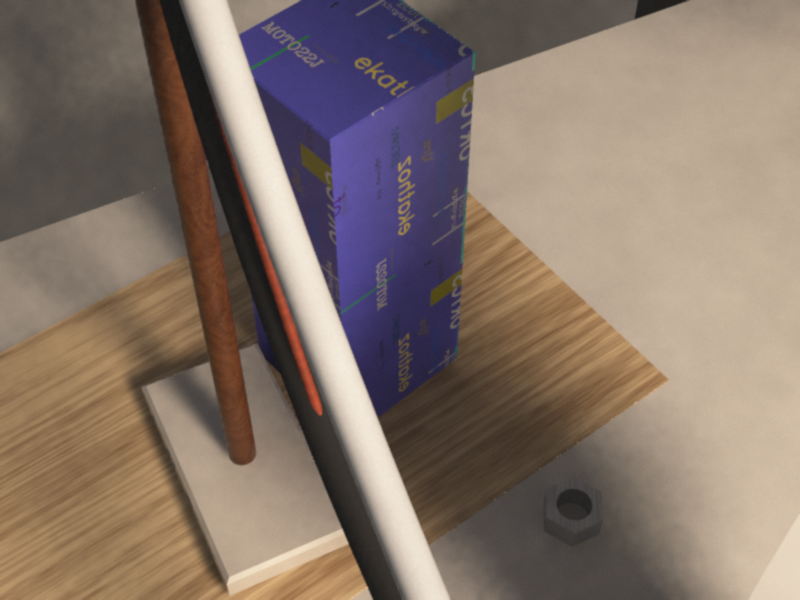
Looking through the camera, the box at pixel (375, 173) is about 19.2 in away.
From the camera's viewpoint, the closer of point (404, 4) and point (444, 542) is point (404, 4).
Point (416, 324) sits 23.2 in from the camera.
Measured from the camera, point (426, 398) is 24.8 in away.
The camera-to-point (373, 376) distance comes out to 23.3 in.
